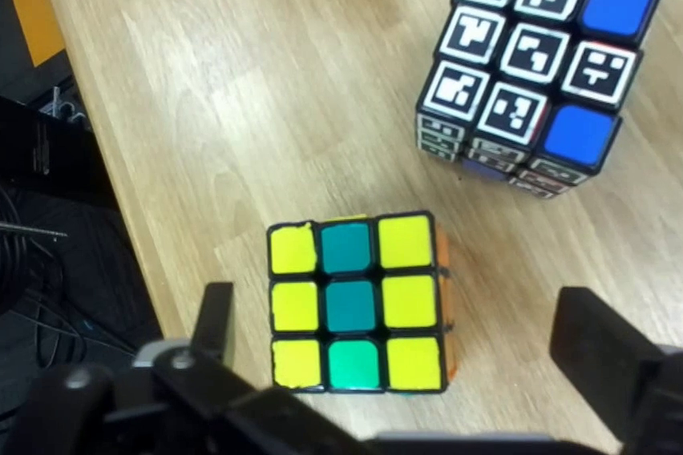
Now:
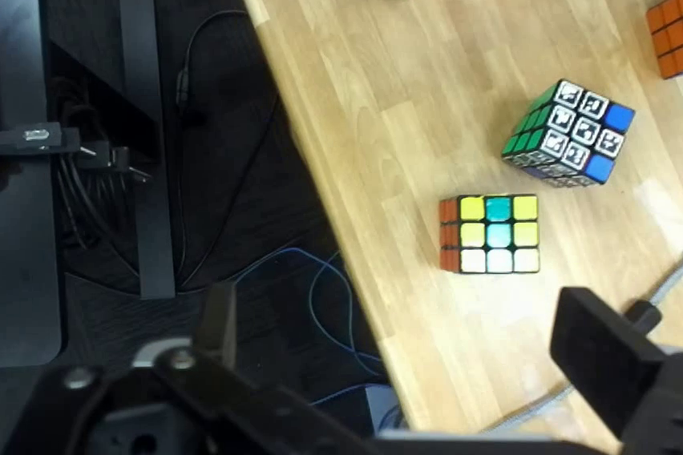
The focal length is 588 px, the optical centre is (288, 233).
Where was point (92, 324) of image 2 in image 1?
hidden
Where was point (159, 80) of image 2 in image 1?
hidden
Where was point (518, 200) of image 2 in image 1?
[388, 227]
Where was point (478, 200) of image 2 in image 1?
[303, 232]
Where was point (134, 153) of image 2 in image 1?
hidden
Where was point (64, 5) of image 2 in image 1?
hidden
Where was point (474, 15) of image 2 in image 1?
out of view
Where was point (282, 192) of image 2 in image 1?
hidden
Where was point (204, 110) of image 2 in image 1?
hidden
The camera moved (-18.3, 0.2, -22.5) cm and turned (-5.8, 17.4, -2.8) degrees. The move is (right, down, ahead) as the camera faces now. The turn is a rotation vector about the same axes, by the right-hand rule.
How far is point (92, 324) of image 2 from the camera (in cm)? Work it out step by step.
In image 1: hidden, so can't triangulate
Depth by eye ≈ 121.7 cm
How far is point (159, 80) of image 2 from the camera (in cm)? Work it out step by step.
In image 1: hidden, so can't triangulate
Depth by eye ≈ 113.8 cm
